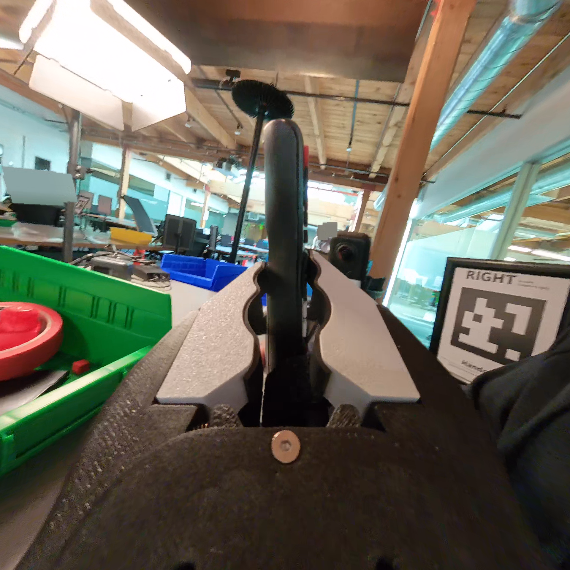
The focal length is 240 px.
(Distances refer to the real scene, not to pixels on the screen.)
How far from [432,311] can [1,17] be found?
6.90 meters

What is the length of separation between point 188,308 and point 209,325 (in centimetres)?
49.3

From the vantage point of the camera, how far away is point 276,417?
113 millimetres

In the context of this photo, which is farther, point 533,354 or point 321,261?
point 533,354

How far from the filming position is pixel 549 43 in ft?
7.07

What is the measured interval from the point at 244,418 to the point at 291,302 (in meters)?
0.07

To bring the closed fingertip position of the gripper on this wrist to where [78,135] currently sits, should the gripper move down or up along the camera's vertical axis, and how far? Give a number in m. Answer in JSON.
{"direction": "up", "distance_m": 0.363}

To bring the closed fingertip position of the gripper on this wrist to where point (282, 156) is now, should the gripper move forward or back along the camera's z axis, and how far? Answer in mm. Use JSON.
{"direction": "back", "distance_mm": 43}

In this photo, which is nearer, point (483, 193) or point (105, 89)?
point (105, 89)

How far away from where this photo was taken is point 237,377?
69mm

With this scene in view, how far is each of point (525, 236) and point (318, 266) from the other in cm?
470.6

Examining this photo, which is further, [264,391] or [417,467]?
[264,391]

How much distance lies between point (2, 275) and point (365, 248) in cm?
44.1

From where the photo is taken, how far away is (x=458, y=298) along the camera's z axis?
23.40 inches

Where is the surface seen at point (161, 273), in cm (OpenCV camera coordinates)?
(-36.0, -3.3, 69.9)

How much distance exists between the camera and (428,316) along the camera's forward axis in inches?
173.09

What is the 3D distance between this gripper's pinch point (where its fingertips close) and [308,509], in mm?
124

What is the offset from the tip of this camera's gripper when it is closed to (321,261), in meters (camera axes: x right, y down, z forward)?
(0.018, 0.005, -0.029)

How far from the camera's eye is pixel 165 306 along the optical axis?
10.32 inches

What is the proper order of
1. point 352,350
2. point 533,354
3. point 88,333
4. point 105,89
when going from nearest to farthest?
point 352,350, point 88,333, point 533,354, point 105,89

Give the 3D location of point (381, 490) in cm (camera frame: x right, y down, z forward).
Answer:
(1.8, 3.8, 4.4)

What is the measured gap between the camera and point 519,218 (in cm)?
247.6

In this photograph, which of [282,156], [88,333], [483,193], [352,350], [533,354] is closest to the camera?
[352,350]

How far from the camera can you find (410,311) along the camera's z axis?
4.76m

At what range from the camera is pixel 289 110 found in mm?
1527

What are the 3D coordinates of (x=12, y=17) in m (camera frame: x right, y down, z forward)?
(-2.946, -2.894, 2.589)

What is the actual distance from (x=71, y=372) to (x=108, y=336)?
46 mm
